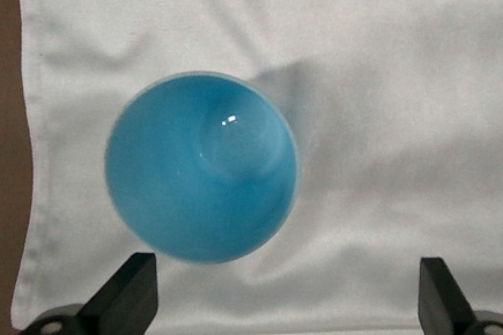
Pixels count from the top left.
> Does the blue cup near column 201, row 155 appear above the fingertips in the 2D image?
yes
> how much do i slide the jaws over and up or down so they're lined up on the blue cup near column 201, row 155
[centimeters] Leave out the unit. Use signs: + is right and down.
(-5.5, -2.8)
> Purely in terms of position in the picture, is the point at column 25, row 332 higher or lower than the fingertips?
lower
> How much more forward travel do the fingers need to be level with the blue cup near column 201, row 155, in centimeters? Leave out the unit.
9.0
